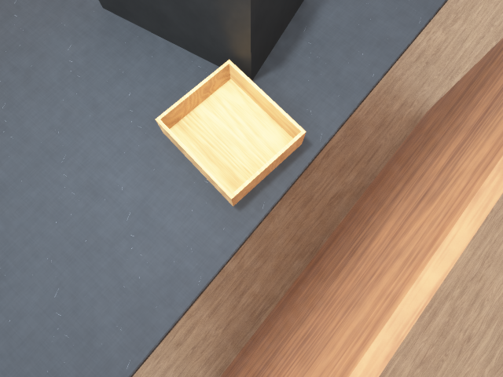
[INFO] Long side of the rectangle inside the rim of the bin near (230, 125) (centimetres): 16 centimeters
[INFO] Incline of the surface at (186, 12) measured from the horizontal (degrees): 90 deg
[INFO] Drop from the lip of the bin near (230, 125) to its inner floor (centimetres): 4 centimeters
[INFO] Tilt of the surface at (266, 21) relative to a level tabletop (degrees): 90 deg
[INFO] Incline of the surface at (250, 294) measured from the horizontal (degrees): 0 deg
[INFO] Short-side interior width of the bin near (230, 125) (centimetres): 14 centimeters
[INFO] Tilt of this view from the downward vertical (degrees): 15 deg
